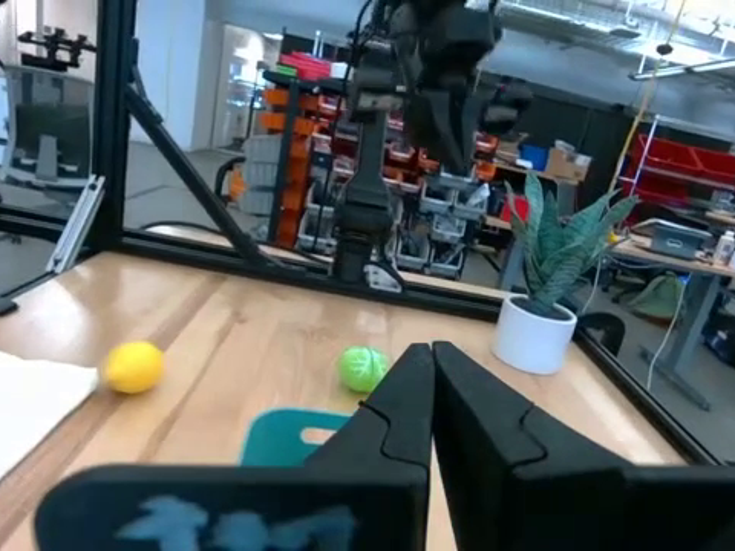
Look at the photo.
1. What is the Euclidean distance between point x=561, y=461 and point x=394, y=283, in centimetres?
Approximately 66.6 cm.
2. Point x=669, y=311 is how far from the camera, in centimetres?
Approximately 330.3 cm.
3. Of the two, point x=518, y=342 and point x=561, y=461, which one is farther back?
Point x=518, y=342.
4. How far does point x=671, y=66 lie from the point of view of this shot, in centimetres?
Approximately 399.6 cm.
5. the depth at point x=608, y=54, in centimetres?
Approximately 403.1 cm.
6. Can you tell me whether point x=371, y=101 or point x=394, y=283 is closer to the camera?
Point x=371, y=101.
